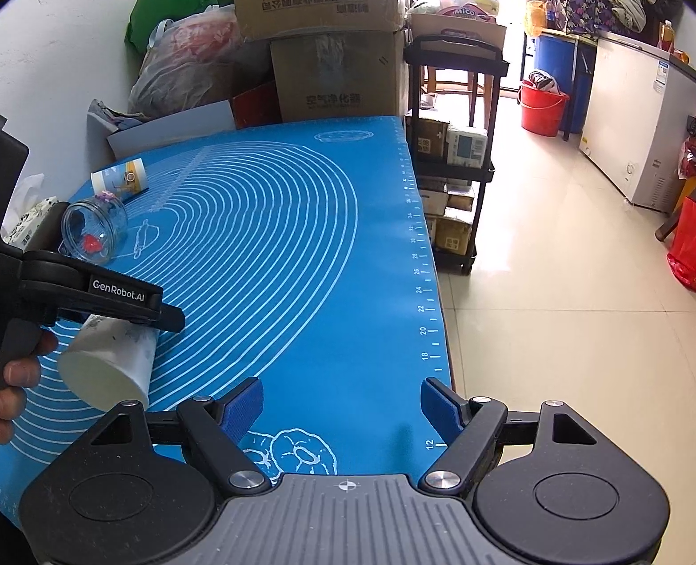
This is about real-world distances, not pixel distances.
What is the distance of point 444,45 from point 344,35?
0.189 metres

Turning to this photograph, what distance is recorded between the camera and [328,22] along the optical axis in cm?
40.2

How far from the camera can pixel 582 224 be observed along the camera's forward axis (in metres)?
1.031

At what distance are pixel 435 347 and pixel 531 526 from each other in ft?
0.563

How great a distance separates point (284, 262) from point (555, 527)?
0.869 ft

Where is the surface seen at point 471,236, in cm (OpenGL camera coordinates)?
(31.4, 11.9, -80.2)

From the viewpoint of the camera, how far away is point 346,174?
0.383 meters

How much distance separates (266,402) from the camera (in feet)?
0.616

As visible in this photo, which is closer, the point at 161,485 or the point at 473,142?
the point at 161,485

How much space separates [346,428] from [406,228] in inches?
7.42

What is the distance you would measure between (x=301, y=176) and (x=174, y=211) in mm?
166

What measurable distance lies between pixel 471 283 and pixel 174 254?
0.753 m

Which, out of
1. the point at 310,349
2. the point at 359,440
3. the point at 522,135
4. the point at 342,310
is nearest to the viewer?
the point at 359,440

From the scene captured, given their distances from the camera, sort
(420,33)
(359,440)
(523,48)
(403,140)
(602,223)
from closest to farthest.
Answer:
(359,440), (403,140), (420,33), (602,223), (523,48)

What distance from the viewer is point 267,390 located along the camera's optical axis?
0.194 metres

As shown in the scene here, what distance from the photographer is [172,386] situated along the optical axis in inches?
7.78

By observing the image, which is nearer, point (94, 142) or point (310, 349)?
point (310, 349)

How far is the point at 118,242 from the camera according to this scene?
31.8 cm

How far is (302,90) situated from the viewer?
570 mm

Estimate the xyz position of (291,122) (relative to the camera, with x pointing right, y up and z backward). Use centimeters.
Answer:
(-10.4, 29.8, -56.2)

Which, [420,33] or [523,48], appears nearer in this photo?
[420,33]

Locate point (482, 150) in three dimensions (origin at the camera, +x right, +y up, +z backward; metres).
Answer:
(0.283, 0.284, -0.626)

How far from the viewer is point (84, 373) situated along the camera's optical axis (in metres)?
0.127
